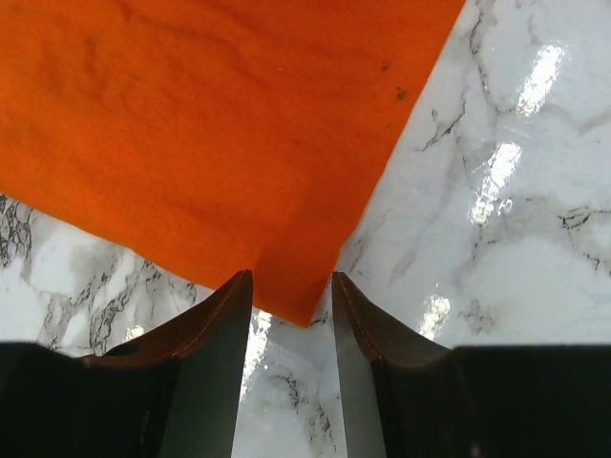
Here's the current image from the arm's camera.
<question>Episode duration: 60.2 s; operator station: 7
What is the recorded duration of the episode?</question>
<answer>The recorded duration of the episode is 60.2 s.</answer>
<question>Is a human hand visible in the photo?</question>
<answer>No.</answer>
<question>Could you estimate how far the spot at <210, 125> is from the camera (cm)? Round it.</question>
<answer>approx. 17 cm</answer>
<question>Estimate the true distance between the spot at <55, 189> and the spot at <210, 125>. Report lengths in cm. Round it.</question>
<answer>approx. 9 cm</answer>
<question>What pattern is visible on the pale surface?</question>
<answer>The pale surface has a marble-like pattern of grey veins.</answer>
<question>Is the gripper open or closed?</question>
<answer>It is open.</answer>
